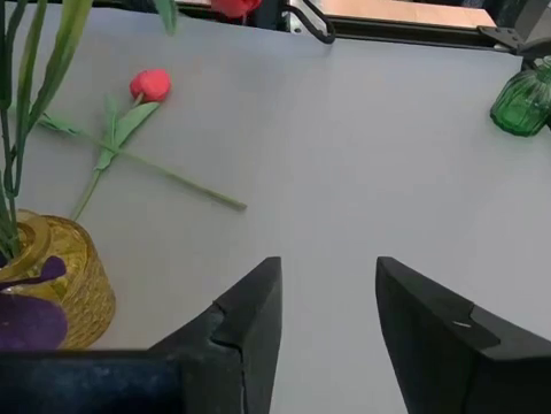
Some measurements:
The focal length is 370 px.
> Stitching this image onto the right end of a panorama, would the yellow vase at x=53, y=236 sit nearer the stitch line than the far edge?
yes
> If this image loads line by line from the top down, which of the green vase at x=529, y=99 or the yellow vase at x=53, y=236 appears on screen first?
the green vase
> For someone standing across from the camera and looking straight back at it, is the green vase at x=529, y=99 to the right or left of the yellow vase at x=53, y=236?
left
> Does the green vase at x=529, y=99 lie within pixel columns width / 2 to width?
yes
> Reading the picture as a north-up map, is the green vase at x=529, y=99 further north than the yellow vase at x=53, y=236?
yes
